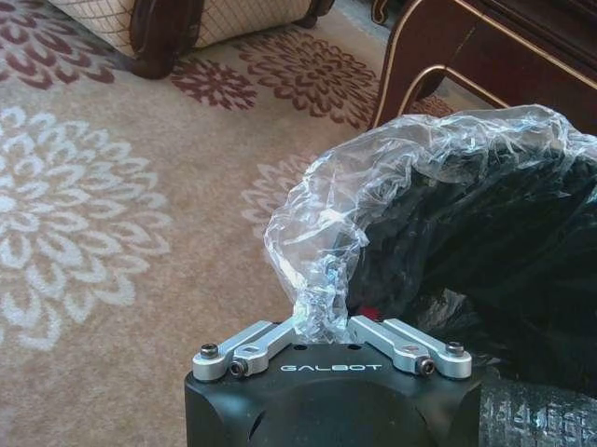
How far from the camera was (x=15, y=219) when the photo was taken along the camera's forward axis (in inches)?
20.00

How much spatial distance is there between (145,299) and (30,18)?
738 millimetres

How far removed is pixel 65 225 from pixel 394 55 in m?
0.63

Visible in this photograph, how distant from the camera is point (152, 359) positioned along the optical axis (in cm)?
46.1

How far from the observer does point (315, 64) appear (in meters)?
1.23

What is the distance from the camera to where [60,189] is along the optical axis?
1.853 feet

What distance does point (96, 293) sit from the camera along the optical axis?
487mm

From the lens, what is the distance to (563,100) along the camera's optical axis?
0.60 metres

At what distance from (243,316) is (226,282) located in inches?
2.41

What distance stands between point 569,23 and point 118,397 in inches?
31.38

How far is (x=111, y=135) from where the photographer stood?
67.8cm

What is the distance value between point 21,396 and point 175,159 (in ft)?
1.46

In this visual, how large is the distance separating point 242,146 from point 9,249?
462mm

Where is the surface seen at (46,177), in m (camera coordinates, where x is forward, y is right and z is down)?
(0.569, -0.396, -0.080)

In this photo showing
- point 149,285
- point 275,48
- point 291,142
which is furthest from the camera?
point 275,48

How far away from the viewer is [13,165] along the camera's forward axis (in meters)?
0.56

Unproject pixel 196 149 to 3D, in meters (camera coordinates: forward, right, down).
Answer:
(0.741, -0.209, -0.160)

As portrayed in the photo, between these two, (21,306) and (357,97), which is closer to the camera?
(21,306)

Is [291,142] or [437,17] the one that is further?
[291,142]

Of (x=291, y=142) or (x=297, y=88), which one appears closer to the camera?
(x=291, y=142)

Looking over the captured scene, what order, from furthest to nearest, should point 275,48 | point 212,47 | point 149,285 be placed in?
point 275,48 → point 212,47 → point 149,285

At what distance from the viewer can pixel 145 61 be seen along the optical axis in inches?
30.89

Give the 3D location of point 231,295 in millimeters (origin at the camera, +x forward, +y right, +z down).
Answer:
(561, -104, 102)
